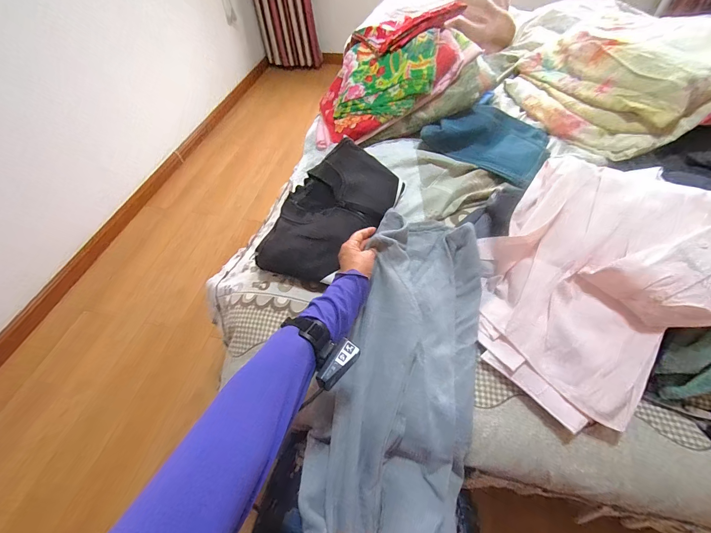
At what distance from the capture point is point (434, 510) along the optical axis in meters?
0.45

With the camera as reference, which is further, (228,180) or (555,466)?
(228,180)

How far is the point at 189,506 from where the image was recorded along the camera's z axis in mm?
256

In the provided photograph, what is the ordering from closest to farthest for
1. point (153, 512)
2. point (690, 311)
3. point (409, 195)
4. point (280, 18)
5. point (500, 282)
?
point (153, 512), point (690, 311), point (500, 282), point (409, 195), point (280, 18)

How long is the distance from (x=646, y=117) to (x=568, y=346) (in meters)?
0.61

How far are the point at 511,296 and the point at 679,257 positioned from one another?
0.731ft

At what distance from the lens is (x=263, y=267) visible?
0.66 m

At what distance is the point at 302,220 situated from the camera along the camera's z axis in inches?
26.61

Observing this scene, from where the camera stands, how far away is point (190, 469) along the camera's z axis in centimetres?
27.2

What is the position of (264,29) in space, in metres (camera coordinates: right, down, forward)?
(-0.623, -1.621, 2.096)

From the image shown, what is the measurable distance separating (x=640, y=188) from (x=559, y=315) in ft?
0.77

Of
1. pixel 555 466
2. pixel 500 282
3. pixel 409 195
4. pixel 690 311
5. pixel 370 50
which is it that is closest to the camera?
pixel 690 311

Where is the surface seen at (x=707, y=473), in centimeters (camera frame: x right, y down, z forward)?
(50.2, 29.5, 43.6)

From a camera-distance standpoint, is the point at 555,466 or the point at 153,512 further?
the point at 555,466

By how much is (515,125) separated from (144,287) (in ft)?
4.93

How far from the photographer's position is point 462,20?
1169mm

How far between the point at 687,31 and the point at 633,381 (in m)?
0.84

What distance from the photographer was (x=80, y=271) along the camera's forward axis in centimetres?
121.9

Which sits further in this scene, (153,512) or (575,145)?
(575,145)

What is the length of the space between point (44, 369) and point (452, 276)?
1.44 metres

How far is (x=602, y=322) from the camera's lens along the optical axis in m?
0.46

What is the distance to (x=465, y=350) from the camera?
0.54m

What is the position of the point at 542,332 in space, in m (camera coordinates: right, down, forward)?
(0.303, 0.106, 0.495)
